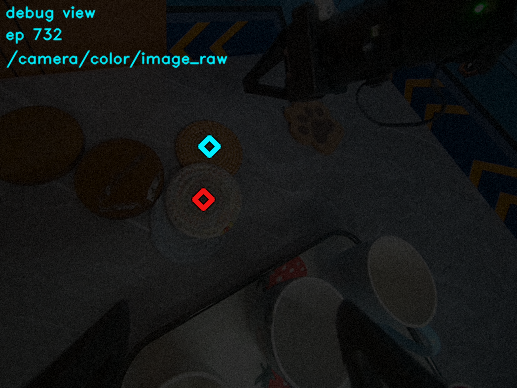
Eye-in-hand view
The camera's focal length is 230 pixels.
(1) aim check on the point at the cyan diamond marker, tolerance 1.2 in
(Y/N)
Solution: N
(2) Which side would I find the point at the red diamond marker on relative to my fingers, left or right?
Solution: left
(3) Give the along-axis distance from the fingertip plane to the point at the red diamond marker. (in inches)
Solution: about 8.6 in
